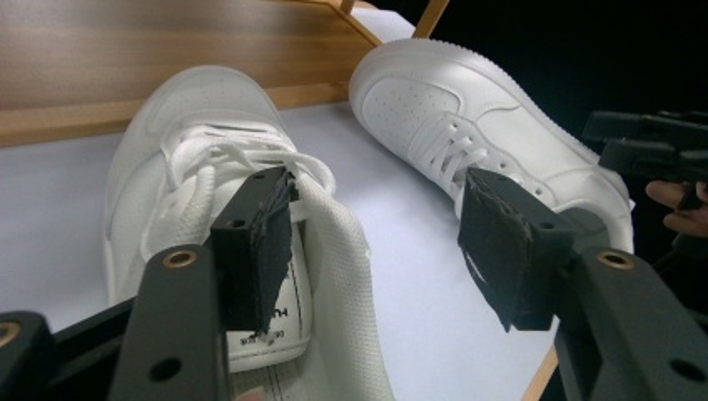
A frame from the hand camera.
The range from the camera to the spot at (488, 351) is 9.5 inches.
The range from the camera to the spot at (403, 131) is 12.0 inches.
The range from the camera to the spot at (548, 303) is 3.2 inches.
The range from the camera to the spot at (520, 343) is 10.1 inches.
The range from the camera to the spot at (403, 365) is 8.3 inches.
